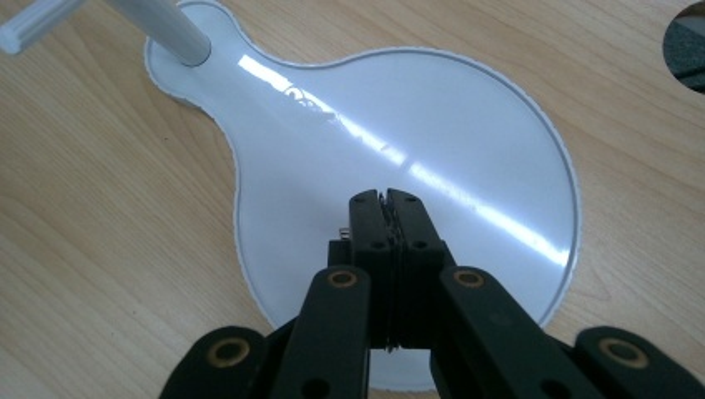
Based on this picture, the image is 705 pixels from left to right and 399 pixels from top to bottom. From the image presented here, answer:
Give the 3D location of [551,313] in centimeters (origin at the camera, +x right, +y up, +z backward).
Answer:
(9.1, -5.2, -16.3)

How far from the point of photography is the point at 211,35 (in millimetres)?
199

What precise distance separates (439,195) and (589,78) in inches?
3.85

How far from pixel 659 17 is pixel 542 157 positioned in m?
0.095

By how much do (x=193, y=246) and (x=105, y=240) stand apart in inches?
2.22

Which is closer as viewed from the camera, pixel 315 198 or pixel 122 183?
pixel 315 198

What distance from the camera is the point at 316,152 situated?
7.29 inches

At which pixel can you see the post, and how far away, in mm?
(170,29), 169 mm

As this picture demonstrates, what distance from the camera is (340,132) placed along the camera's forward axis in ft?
0.607

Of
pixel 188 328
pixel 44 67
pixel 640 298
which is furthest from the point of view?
pixel 44 67

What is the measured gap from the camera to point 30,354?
0.213 metres

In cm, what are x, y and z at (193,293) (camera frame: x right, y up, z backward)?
(-8.9, -5.3, -20.2)

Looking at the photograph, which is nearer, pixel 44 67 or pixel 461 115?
pixel 461 115

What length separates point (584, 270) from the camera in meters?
0.176

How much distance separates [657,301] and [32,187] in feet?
1.149

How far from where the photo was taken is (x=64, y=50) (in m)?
0.224

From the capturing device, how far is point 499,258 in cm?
17.0

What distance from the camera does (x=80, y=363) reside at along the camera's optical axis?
0.208 m
